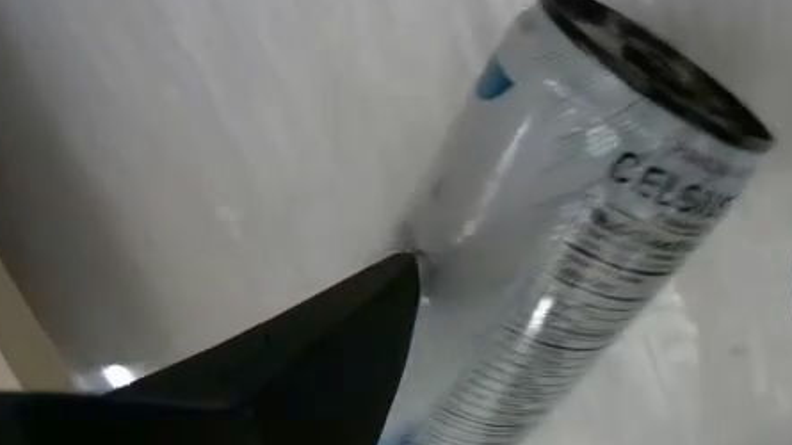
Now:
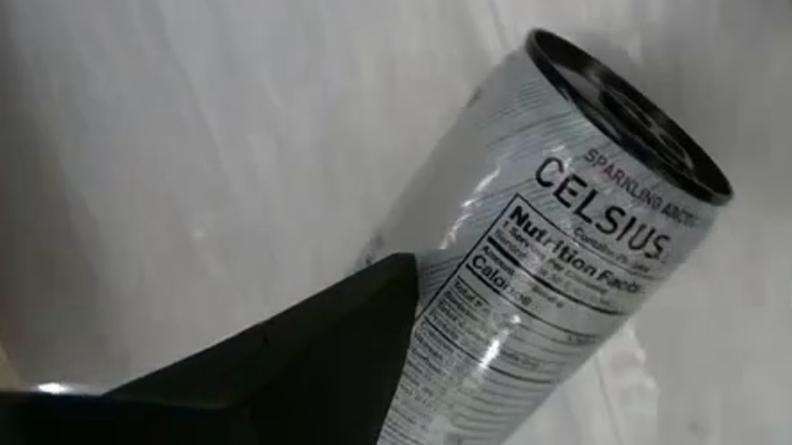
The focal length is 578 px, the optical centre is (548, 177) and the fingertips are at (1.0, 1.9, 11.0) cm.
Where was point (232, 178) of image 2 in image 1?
[250, 159]
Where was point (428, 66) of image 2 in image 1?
[434, 27]
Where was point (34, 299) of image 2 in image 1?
[73, 289]
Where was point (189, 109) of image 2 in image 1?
[198, 92]
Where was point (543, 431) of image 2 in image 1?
[587, 386]
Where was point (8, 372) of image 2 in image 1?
[58, 361]
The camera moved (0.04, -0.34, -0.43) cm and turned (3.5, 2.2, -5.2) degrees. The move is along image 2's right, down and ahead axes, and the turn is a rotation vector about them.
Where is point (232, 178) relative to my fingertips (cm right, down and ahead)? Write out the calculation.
In image 1: (250, 159)
Lens distortion: small, but the shift is too small to rely on once the turn is undone
Depth by eye ≈ 17.8 cm
Right of the camera = (x − centre x) × depth ÷ focal length = (232 − 548) × 17.8 ÷ 578 = -9.7 cm
Down from the camera = (y − centre y) × depth ÷ focal length = (178 − 177) × 17.8 ÷ 578 = 0.0 cm
Offset = (right, down, depth) − fingertips = (-9.7, 0.0, 17.8) − (1.0, 1.9, 11.0) = (-10.7, -1.9, 6.8) cm
Is that point where the fingertips would close? no
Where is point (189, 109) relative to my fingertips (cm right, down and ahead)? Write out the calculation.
In image 1: (198, 92)
Lens distortion: small, but the shift is too small to rely on once the turn is undone
Depth by eye ≈ 17.5 cm
Right of the camera = (x − centre x) × depth ÷ focal length = (189 − 548) × 17.5 ÷ 578 = -10.9 cm
Down from the camera = (y − centre y) × depth ÷ focal length = (109 − 177) × 17.5 ÷ 578 = -2.1 cm
Offset = (right, down, depth) − fingertips = (-10.9, -2.1, 17.5) − (1.0, 1.9, 11.0) = (-11.9, -4.0, 6.5) cm
Is that point where the fingertips would close? no
